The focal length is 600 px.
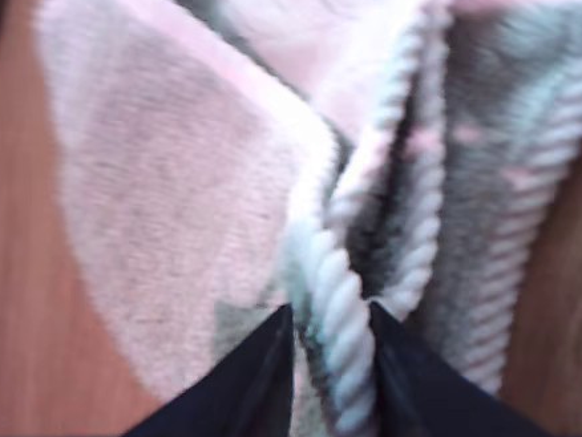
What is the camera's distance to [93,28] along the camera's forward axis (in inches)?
8.37

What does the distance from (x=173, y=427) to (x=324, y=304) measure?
38 mm

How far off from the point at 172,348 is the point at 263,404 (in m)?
0.11

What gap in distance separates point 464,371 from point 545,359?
0.069 feet

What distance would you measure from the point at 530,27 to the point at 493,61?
12 millimetres

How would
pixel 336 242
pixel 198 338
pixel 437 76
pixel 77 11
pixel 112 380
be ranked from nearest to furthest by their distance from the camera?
pixel 336 242, pixel 437 76, pixel 198 338, pixel 77 11, pixel 112 380

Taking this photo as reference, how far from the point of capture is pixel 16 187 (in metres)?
0.32

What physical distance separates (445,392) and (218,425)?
0.111 ft

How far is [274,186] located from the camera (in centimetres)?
18.4

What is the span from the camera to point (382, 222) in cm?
14.2

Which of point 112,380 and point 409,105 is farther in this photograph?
point 112,380

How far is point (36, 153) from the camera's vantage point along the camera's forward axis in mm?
305

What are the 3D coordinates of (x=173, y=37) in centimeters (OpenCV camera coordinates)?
(-3.7, -5.8, 19.1)

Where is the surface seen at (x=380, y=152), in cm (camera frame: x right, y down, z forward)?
(2.0, -1.5, 13.5)

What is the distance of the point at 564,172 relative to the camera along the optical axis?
0.479 ft

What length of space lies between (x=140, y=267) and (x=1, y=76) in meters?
0.18

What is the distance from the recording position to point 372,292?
0.453ft

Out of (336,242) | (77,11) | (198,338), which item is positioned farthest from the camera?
(77,11)

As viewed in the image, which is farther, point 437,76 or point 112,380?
point 112,380

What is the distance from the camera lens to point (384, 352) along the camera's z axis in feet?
0.35

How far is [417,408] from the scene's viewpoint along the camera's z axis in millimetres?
88

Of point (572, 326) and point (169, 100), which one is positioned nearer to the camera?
point (572, 326)

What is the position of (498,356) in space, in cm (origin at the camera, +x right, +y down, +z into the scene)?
(5.3, 3.5, 15.5)
